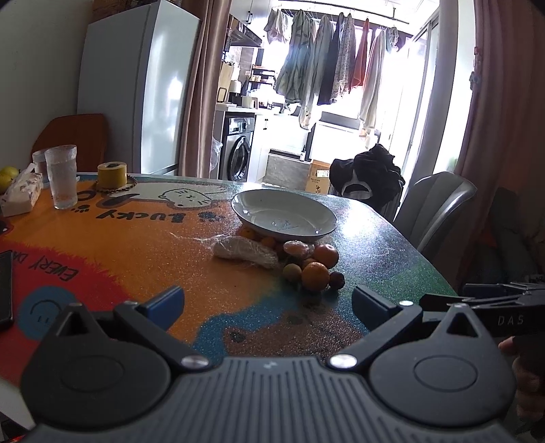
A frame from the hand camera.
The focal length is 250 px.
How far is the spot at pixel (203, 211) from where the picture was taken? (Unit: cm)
Around 50.1 centimetres.
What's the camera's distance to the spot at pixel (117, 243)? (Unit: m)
The camera is 0.353 metres from the spot at pixel (117, 243).
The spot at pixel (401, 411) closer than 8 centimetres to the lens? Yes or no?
Yes
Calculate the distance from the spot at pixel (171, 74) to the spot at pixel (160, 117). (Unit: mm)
Roughly 225 millimetres.
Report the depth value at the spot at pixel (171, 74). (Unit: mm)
About 996 millimetres.
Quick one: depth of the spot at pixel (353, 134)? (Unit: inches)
The camera is 103.5 inches from the spot at pixel (353, 134).
